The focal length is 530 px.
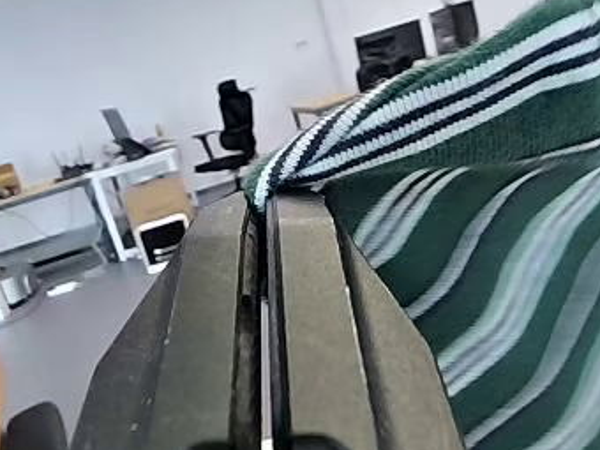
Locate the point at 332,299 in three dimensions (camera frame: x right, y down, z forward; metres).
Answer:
(0.004, 0.009, 0.068)

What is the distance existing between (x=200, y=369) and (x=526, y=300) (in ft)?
0.33

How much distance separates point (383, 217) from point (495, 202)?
2.5 centimetres

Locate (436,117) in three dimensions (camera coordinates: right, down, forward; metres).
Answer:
(0.023, -0.019, 0.094)

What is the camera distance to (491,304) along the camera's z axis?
5.25 inches

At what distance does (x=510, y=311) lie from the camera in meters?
0.14

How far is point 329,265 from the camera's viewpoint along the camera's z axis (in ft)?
0.24

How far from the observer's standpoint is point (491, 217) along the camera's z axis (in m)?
0.12

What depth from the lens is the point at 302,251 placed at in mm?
74

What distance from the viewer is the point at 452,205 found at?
0.386ft

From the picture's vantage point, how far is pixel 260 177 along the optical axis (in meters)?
0.09

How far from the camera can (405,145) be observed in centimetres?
9.4

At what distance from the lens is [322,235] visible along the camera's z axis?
0.253ft

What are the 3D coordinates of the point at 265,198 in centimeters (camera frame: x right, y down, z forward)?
(-0.6, -0.4, 8.9)

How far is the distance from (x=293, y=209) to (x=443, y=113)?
0.107 feet

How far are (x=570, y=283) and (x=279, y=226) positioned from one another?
9.4 centimetres
